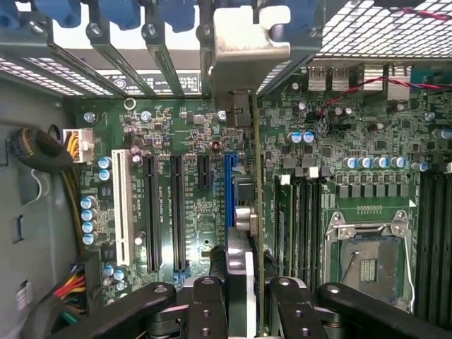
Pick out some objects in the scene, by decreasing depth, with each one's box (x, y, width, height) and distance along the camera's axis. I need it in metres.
black expansion slot: [415, 172, 37, 158], 0.238 m
green motherboard: [73, 77, 379, 234], 0.219 m
blue capacitor: [391, 157, 16, 11], 0.219 m
blue capacitor: [374, 157, 16, 11], 0.218 m
blue capacitor: [358, 157, 13, 12], 0.217 m
blue capacitor: [343, 157, 14, 12], 0.216 m
blue expansion slot: [224, 153, 13, 83], 0.213 m
blue capacitor: [302, 131, 12, 12], 0.211 m
blue capacitor: [102, 263, 15, 14], 0.210 m
black expansion slot: [197, 155, 15, 35], 0.210 m
black memory slot: [170, 155, 16, 116], 0.210 m
black memory slot: [143, 156, 19, 117], 0.208 m
blue capacitor: [83, 232, 14, 14], 0.206 m
blue capacitor: [82, 220, 14, 13], 0.205 m
blue capacitor: [81, 196, 16, 13], 0.204 m
blue capacitor: [99, 170, 12, 12], 0.204 m
blue capacitor: [97, 157, 15, 13], 0.204 m
white expansion slot: [112, 150, 22, 116], 0.200 m
white power connector: [63, 129, 32, 34], 0.193 m
black cable bundle: [9, 128, 76, 127], 0.149 m

